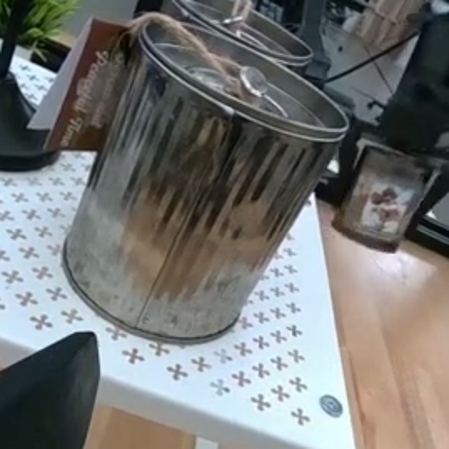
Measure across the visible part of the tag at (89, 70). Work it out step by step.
Physical size ≈ 4.8 cm
Endpoints: (61, 149), (108, 22)
Apparent size = sqrt((108 - 61)^2 + (149 - 22)^2) = 135 px
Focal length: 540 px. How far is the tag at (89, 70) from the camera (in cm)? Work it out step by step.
Depth = focal length * physical size / apparent size = 540 * 4.8 / 135 = 19.2 cm
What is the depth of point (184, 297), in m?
0.185
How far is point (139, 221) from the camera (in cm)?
17.1
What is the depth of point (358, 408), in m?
0.436
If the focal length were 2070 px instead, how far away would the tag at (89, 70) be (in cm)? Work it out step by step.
Depth = focal length * physical size / apparent size = 2070 * 4.8 / 135 = 73.6 cm
